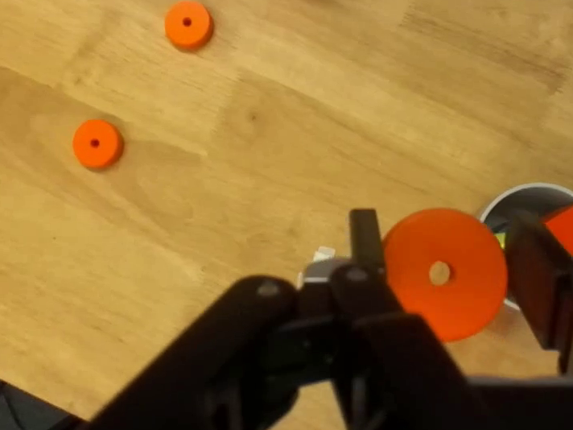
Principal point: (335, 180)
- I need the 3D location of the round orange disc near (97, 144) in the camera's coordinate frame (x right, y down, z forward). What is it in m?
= -0.183, -0.029, 0.456
